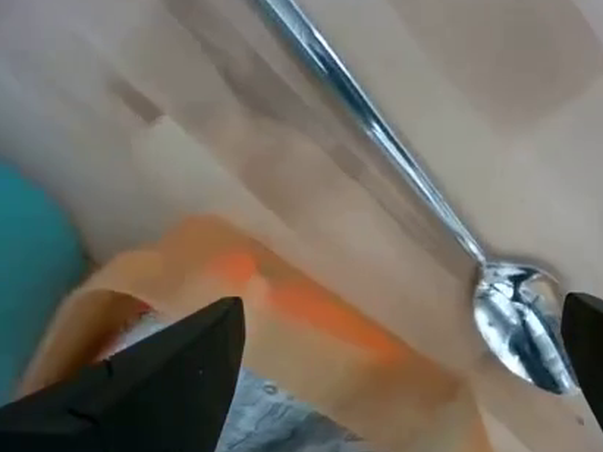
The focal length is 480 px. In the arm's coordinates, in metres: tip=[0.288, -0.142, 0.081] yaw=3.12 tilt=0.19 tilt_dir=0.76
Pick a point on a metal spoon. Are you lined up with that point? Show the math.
Metal spoon: pixel (388, 141)
Going straight down, the gripper lands at: (428, 183)
Gap right in the image ≈ -0.016 m
Gap up in the image ≈ 0.017 m
Image right, in the arm's axes = (cos(yaw), sin(yaw)) = (cos(3.12), sin(3.12)) = (-1.000, 0.022)
Image up, in the arm's axes = (-sin(yaw), cos(yaw)) = (-0.022, -1.000)
Move = gap right × image right + gap up × image up = -0.016 × (-1.000, 0.022) + 0.017 × (-0.022, -1.000) = (0.016, -0.017) m
Target = tip + move = (0.288, -0.142) + (0.016, -0.017) = (0.304, -0.159) m
Distance to move = √(0.016² + (-0.017)²) = 0.023 m
Lined up (within 0.02 m)? 0.023 ≥ 0.02, so no
